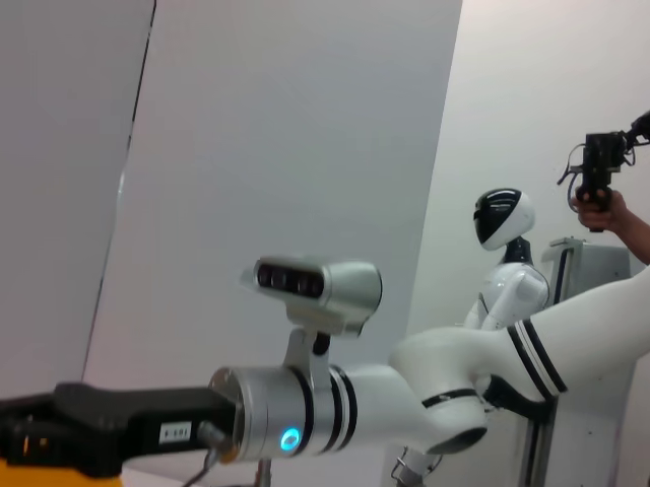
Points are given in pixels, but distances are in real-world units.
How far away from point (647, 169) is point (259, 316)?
7.597ft

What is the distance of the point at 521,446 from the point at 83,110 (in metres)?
1.735

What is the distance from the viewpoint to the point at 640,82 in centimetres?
266.9

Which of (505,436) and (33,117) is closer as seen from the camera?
(33,117)

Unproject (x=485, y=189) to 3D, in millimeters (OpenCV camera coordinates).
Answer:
(726, -247, 2689)

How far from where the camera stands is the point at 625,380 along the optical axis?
1887 millimetres

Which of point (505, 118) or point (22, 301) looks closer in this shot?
point (22, 301)

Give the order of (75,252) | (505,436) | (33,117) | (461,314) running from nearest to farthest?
(33,117)
(75,252)
(505,436)
(461,314)

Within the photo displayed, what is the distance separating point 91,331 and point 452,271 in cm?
205.1

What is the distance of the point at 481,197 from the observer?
207.3cm

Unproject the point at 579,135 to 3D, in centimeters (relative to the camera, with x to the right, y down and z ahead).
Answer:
(111.9, -47.6, 267.8)

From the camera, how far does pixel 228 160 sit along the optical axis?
2.650 feet

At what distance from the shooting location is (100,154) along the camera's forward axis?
2.520ft

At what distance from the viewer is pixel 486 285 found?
202.2cm

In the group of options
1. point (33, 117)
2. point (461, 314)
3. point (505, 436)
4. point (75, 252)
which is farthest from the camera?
point (461, 314)

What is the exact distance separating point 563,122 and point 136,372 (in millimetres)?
2389

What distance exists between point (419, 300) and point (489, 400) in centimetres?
78.0

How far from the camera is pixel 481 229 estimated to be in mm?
2064

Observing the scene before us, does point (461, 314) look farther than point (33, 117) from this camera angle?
Yes

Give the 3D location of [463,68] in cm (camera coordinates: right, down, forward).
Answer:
(63.9, -78.4, 274.2)

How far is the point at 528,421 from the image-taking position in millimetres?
1961

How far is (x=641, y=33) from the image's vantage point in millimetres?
2685

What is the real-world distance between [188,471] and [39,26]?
1.766ft
